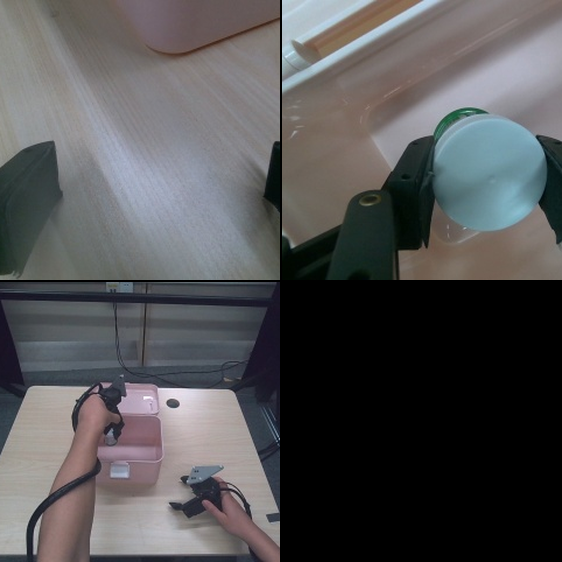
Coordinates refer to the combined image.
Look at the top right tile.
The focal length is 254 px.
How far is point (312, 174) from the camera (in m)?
0.121
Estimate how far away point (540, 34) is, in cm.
20.4
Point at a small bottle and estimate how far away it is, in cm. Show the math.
Pixel: (487, 170)
Endpoints: (484, 230), (494, 115)
Span in pixels = sqrt((494 - 484)^2 + (230 - 115)^2) = 115 px
Physical span ≈ 4.2 cm
Distance = focal length * physical span / span in pixels = 254 * 4.2 / 115 = 9.3 cm
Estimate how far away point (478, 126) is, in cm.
8.7
